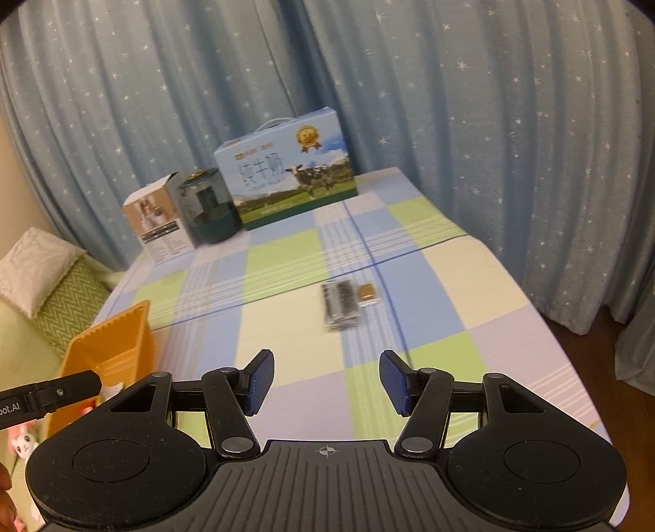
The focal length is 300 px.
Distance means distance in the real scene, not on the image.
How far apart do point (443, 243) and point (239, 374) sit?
0.44 m

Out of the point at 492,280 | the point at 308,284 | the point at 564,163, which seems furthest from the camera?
the point at 564,163

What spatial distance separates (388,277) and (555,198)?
0.82m

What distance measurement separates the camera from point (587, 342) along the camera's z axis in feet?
3.05

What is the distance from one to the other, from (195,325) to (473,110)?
32.40 inches

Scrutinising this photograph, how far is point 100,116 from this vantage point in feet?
2.62

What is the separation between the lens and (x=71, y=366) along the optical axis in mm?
392

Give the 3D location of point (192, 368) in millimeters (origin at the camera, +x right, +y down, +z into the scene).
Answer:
(-194, 123, 405)

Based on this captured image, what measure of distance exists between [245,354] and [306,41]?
31.26 inches

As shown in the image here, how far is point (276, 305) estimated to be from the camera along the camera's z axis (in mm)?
461

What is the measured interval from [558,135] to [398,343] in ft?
2.83

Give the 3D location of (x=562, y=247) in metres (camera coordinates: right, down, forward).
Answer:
(0.861, -0.130, 0.873)

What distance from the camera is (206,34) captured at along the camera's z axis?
0.64 meters

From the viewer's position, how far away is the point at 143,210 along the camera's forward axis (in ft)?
2.05

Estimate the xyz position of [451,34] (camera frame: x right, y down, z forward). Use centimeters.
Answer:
(31.2, -62.0, 52.9)

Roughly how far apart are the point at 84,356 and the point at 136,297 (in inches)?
8.09

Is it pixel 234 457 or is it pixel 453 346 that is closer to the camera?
pixel 234 457

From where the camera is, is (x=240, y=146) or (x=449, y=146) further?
(x=449, y=146)

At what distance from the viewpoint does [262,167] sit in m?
0.62

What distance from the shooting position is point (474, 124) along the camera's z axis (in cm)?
67.5

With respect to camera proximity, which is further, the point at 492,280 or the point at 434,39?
the point at 434,39

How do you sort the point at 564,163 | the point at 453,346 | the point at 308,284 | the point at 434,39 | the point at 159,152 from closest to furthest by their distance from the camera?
the point at 453,346 < the point at 308,284 < the point at 434,39 < the point at 564,163 < the point at 159,152

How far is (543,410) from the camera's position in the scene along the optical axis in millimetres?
61
